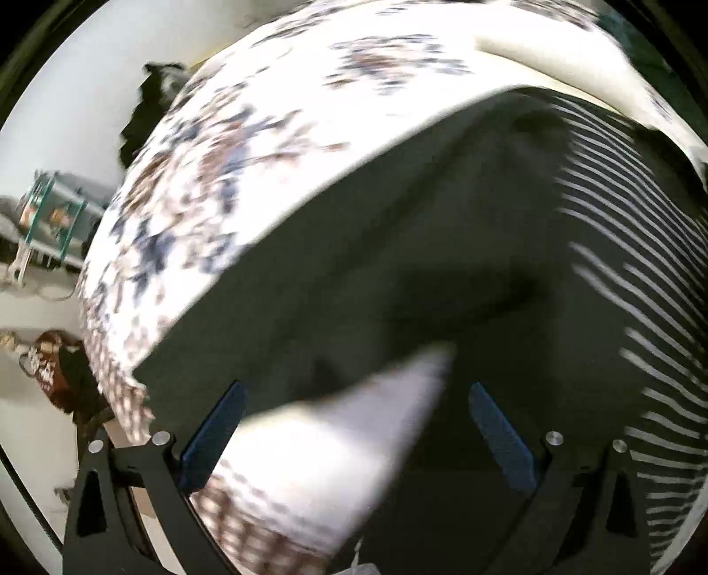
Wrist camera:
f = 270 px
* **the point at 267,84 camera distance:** 286 mm
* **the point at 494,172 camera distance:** 172 mm
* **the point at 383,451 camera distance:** 163 mm
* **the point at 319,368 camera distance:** 183 mm
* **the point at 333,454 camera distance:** 170 mm
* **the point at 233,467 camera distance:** 185 mm
